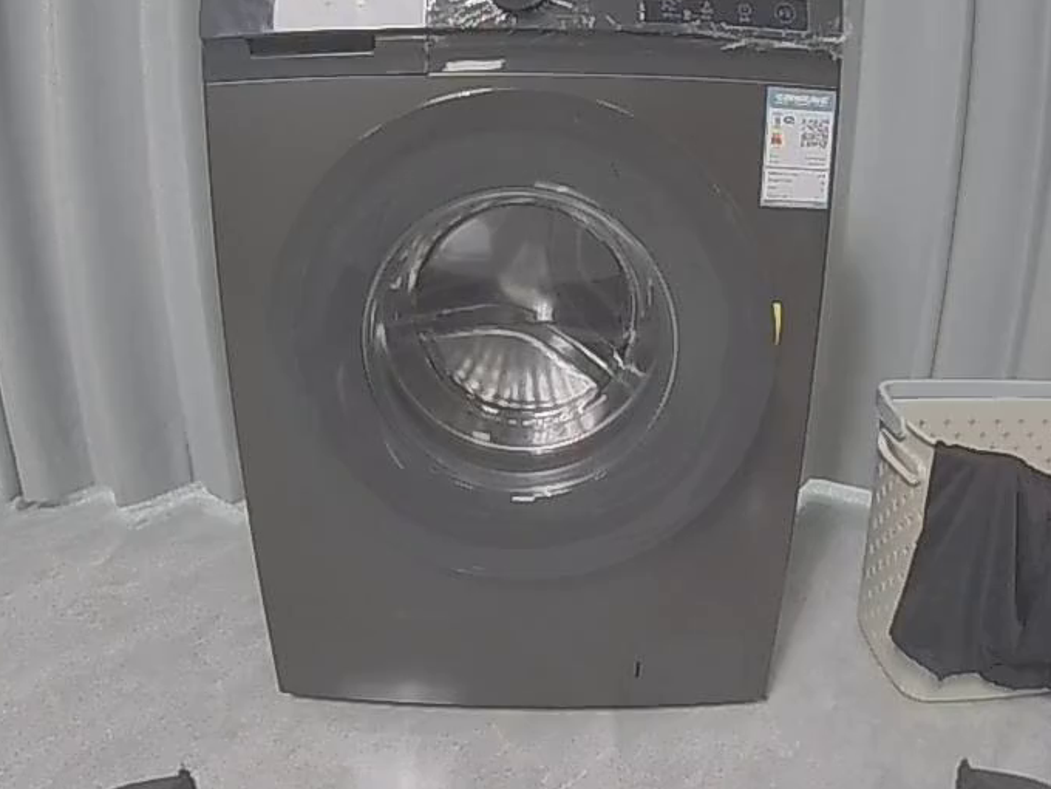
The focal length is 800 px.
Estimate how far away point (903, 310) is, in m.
1.350
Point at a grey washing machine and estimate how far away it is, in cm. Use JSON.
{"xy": [513, 180], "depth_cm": 73.4}
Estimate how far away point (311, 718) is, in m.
0.921
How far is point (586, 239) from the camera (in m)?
0.782
